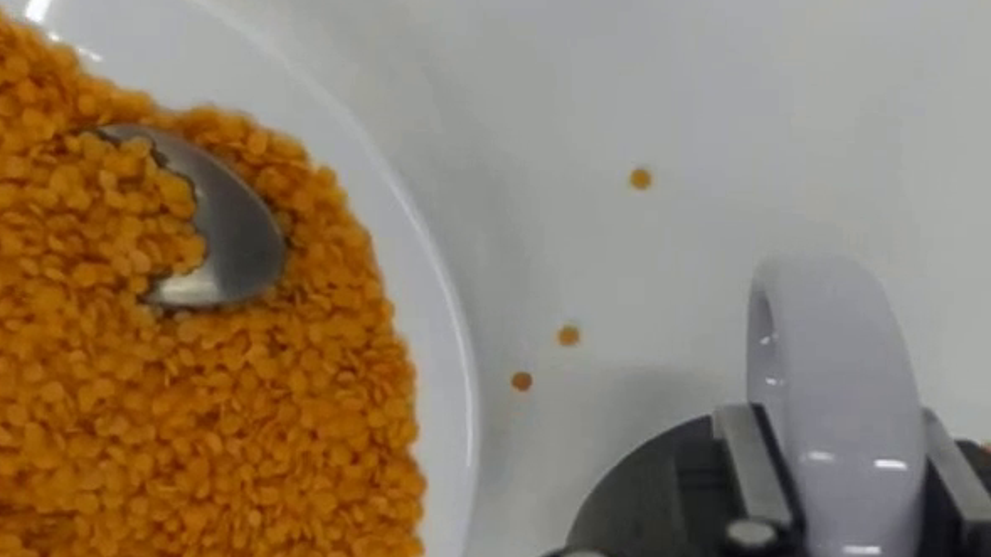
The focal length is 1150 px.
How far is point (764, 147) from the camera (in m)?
0.228
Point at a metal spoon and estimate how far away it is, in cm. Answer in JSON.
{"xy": [241, 233], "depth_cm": 21.6}
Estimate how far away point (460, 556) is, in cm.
23.1
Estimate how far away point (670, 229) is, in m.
0.231
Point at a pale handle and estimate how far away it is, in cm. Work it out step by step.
Location: (845, 362)
Opposite edges: (779, 451), (922, 407)
Span in the image = √((922 - 779)² + (451 - 407)²) = 150 px
Physical span ≈ 2.0 cm
Distance = focal length · physical span / span in the image = 1150 · 2.0 / 150 = 15.3 cm
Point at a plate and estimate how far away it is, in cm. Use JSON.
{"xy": [446, 413], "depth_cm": 22.7}
